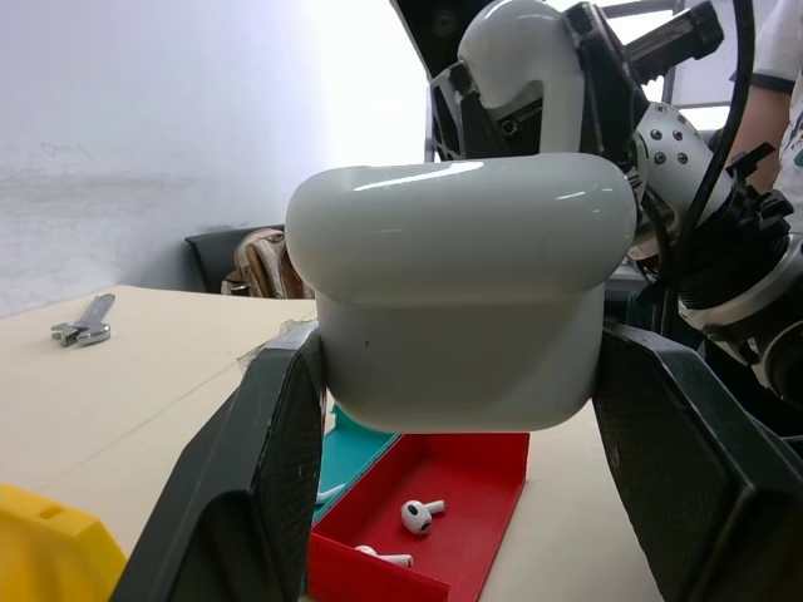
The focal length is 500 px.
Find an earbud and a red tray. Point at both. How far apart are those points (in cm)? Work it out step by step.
Earbud: at (417, 514), depth ≈ 28.6 cm
Red tray: at (474, 473), depth ≈ 34.2 cm
Gap across the image ≈ 4.2 cm
Depth gap = 34.2 - 28.6 = 5.6 cm
Distance = √(gap across the image² + depth gap²) = √(4.2² + 5.6²) = 7.0 cm
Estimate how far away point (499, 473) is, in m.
0.34
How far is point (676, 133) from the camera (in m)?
0.23
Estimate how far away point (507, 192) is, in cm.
7.3
